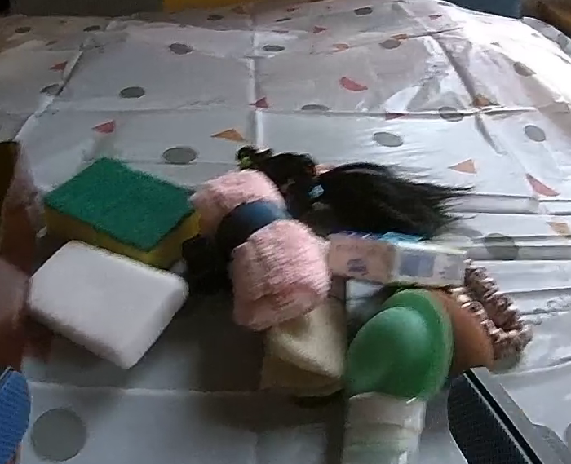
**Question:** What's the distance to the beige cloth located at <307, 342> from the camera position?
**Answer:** ~25.2 cm

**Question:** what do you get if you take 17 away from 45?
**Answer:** 28

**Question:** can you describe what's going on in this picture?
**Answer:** a bunch of small household items is piled together on a shiny white sheet printed with dots and triangles. there are sponges, a rolled fuzzy cloth, something with long black hair or bristles, a small box and a bottle with a green top. parts of what looks like a gripper show at the bottom corners.

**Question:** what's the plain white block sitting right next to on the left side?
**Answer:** a green and yellow sponge

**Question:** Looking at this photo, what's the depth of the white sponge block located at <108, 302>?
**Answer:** ~26.1 cm

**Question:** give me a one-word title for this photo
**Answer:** clutter

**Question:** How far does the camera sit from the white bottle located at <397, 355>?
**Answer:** ~22.2 cm

